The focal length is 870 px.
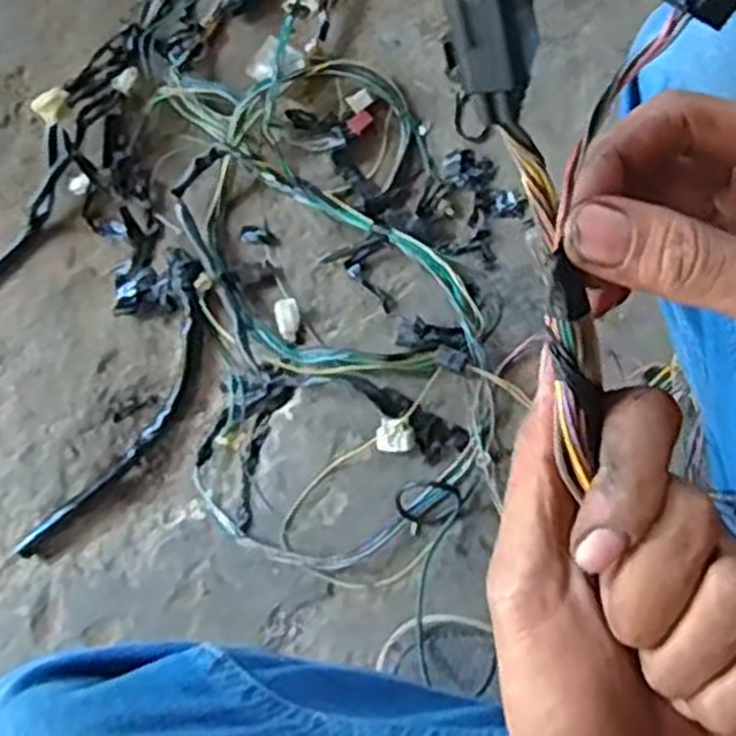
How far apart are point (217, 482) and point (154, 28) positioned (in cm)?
42.7

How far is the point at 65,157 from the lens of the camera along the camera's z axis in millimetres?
826

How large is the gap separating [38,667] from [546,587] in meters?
0.285

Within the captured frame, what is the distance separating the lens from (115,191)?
84.3cm

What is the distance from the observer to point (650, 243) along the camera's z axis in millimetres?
217

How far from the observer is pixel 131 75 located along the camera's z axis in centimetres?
82.7

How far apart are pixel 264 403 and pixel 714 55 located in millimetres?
527

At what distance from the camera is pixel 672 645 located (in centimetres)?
24.1

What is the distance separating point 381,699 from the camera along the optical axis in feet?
1.580

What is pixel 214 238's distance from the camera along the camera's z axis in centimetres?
81.9

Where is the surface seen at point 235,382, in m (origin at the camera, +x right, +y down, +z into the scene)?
(-0.108, 0.003, 0.822)

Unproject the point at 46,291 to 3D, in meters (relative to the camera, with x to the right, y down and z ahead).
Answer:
(-0.276, -0.079, 0.848)

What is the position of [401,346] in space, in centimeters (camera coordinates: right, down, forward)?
(3.2, -2.4, 75.9)

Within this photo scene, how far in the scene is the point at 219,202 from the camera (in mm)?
826

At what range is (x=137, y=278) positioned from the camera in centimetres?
83.5
